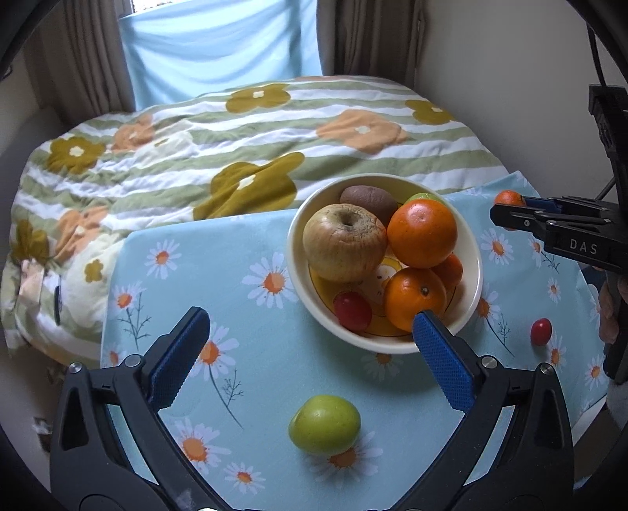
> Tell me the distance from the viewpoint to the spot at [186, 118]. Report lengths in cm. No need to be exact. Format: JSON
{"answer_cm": 76}
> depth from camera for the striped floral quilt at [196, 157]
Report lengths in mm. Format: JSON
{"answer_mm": 656}
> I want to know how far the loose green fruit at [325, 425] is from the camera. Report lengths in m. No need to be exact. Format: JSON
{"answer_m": 0.12}
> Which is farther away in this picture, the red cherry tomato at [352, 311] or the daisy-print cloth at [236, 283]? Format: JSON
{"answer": "daisy-print cloth"}
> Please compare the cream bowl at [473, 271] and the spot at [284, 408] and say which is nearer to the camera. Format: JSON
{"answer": "spot at [284, 408]"}
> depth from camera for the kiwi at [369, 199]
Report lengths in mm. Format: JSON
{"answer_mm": 240}
